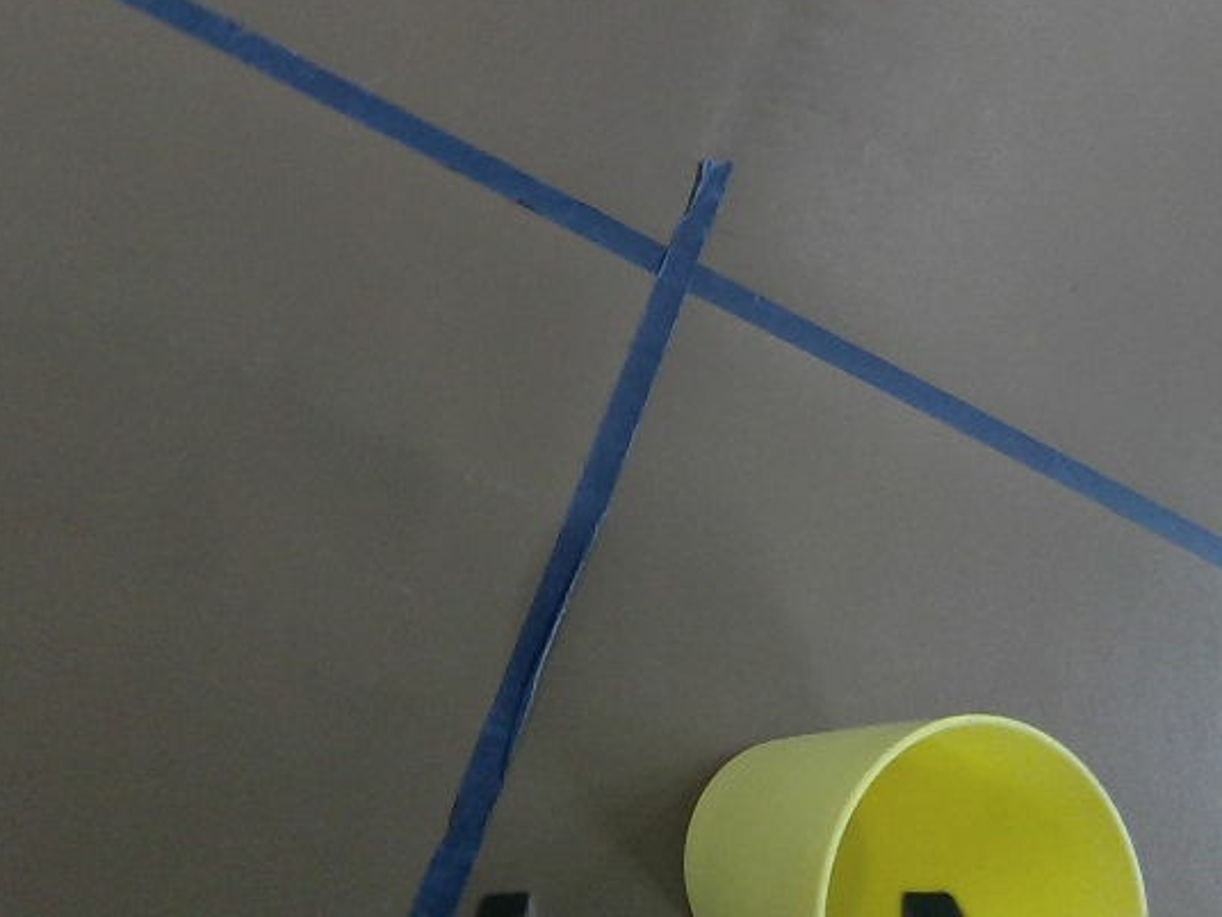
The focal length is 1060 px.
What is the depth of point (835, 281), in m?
0.321
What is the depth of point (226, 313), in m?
0.254
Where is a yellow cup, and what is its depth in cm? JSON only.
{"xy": [837, 824], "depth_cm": 18.8}
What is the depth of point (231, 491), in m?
0.245
